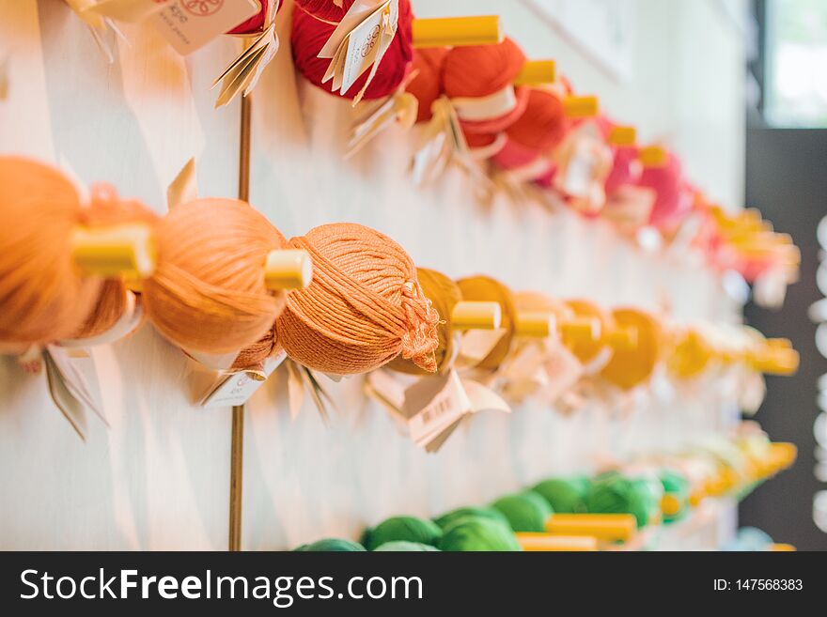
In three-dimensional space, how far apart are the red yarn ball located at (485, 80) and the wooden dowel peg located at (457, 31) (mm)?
103 mm
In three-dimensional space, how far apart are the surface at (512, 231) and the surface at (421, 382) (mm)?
437 mm
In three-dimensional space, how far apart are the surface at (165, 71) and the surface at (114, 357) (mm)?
201 mm
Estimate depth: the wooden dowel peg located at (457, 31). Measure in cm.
109 cm
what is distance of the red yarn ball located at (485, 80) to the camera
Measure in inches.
47 in
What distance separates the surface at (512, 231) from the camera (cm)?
155 cm
